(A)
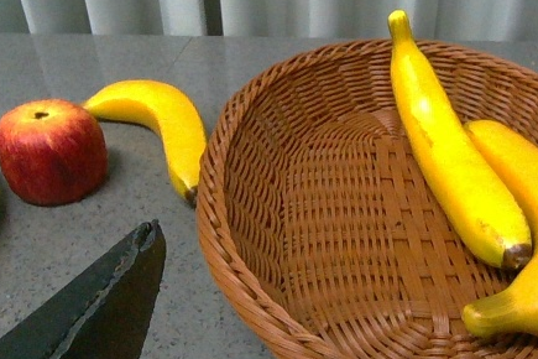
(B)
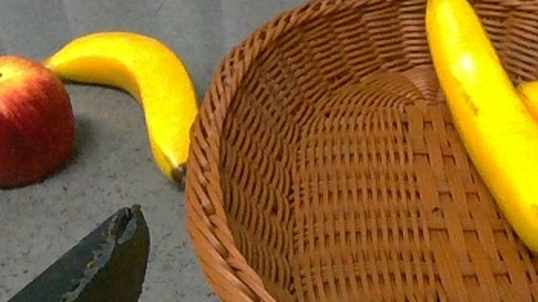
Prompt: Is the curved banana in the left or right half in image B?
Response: left

